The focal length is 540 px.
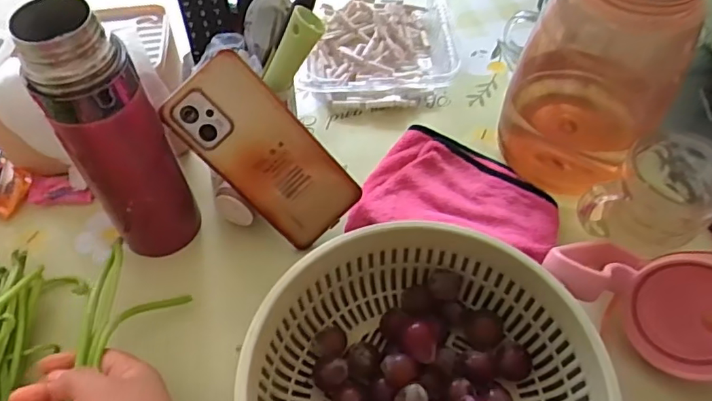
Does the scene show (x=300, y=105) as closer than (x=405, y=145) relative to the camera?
No

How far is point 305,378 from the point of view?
1.287 ft

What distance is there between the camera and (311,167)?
444 mm

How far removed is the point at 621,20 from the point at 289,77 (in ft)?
0.815

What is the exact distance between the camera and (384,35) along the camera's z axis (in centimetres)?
61.5

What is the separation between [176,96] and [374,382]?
0.255 meters

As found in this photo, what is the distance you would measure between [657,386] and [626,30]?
27.1cm

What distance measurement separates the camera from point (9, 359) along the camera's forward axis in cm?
38.4

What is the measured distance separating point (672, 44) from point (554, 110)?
155 mm

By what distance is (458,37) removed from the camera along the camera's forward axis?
64.7 cm

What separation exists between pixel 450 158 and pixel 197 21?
0.861ft

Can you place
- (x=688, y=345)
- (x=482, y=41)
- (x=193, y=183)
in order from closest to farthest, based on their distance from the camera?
(x=688, y=345)
(x=193, y=183)
(x=482, y=41)

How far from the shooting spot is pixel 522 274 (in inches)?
14.90

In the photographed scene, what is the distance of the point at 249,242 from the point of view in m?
0.474

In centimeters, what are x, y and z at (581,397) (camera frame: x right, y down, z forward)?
(14.7, 12.8, 34.9)

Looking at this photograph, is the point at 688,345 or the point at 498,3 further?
the point at 498,3

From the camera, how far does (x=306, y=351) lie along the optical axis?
0.405 metres

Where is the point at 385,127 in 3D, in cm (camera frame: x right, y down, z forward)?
(3.1, -7.6, 55.7)

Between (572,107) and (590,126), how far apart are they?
36mm

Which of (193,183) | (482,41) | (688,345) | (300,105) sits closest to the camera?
(688,345)

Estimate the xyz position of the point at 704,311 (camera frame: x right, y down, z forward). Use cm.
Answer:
(26.0, 8.3, 40.1)

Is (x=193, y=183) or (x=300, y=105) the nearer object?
(x=193, y=183)

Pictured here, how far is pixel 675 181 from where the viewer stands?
17.93 inches
